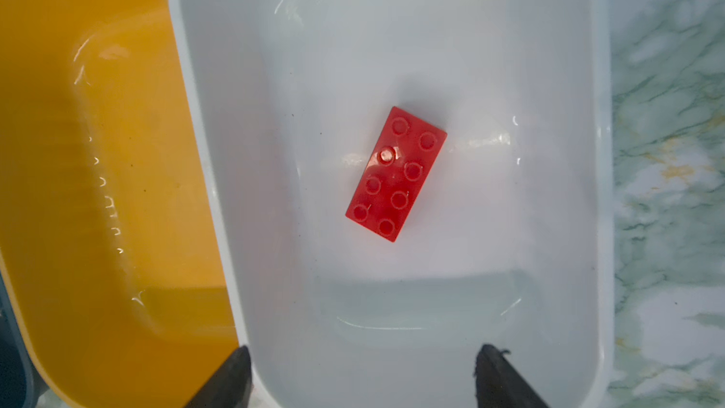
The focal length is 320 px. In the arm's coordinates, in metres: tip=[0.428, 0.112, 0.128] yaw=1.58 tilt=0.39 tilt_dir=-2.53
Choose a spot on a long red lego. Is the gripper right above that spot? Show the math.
Long red lego: pixel (408, 146)
Where the gripper would land: (396, 238)
Gap right in the picture ≈ 0.008 m
Gap up in the picture ≈ 0.055 m
Picture right, in the arm's axes = (cos(yaw), sin(yaw)) = (cos(1.58), sin(1.58)) = (-0.009, 1.000)
Picture up, in the arm's axes = (-sin(yaw), cos(yaw)) = (-1.000, -0.009)
Move = gap right × picture right + gap up × picture up = 0.008 × (-0.009, 1.000) + 0.055 × (-1.000, -0.009) = (-0.055, 0.008) m
New position = tip + move = (0.428, 0.112) + (-0.055, 0.008) = (0.373, 0.120) m
Distance to move = √((-0.055)² + 0.008²) = 0.056 m
Lined up (within 0.02 m)? 0.056 ≥ 0.02, so no
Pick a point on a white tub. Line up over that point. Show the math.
White tub: pixel (347, 7)
Where the gripper would land: (396, 238)
Gap right in the picture ≈ -0.030 m
Gap up in the picture ≈ 0.127 m
Picture right, in the arm's axes = (cos(yaw), sin(yaw)) = (cos(1.58), sin(1.58)) = (-0.009, 1.000)
Picture up, in the arm's axes = (-sin(yaw), cos(yaw)) = (-1.000, -0.009)
Move = gap right × picture right + gap up × picture up = -0.030 × (-0.009, 1.000) + 0.127 × (-1.000, -0.009) = (-0.127, -0.031) m
New position = tip + move = (0.428, 0.112) + (-0.127, -0.031) = (0.301, 0.081) m
Distance to move = √((-0.127)² + (-0.031)²) = 0.131 m
Lined up to begin with (within 0.02 m)? 0.131 ≥ 0.02, so no
